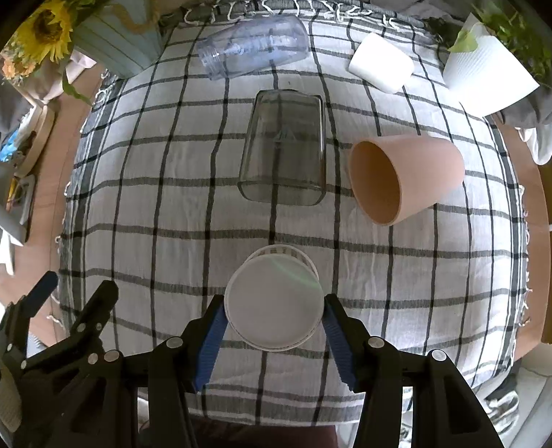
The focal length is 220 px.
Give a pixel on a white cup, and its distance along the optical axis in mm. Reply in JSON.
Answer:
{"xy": [382, 67], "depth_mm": 187}

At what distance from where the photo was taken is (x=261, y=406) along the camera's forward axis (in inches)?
6.81

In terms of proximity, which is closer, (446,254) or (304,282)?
(304,282)

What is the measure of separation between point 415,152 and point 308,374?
0.217 m

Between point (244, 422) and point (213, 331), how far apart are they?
0.190m

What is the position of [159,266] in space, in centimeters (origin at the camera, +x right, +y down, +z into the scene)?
(-11.7, 4.1, 20.0)

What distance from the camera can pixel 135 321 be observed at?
19.1 centimetres

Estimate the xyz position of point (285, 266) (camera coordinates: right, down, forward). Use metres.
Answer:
(0.005, 0.021, 0.107)

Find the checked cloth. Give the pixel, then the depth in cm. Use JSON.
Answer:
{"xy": [162, 218], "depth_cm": 20.8}

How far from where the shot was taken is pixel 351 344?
0.072 m

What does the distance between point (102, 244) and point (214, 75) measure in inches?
9.68

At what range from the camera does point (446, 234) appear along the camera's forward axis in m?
0.196

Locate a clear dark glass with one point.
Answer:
[284, 152]

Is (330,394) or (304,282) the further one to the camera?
(330,394)

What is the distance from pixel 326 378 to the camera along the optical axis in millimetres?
176

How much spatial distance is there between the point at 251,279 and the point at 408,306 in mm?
174

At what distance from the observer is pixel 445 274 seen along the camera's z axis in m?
0.188

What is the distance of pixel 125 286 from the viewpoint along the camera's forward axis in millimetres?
198

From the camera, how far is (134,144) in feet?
0.736

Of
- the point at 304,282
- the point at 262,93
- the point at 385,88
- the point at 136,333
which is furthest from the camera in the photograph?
the point at 385,88
